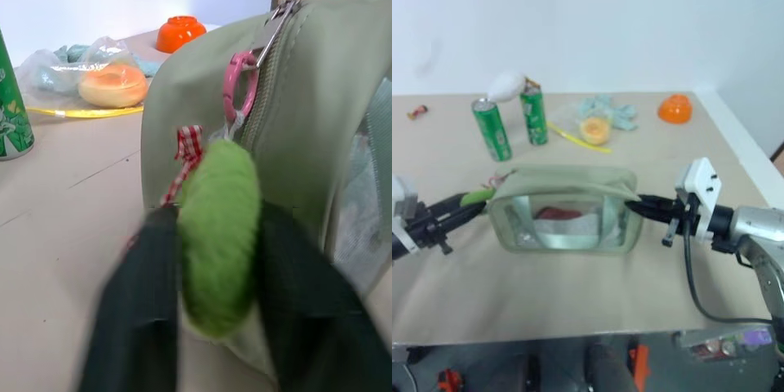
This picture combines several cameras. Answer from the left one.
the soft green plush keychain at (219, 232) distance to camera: 73 mm
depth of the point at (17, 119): 330 mm
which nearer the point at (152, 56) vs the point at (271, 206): The point at (271, 206)
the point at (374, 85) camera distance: 102 mm
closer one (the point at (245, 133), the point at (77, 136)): The point at (245, 133)
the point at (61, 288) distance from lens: 217 mm
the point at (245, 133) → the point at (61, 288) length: 170 mm
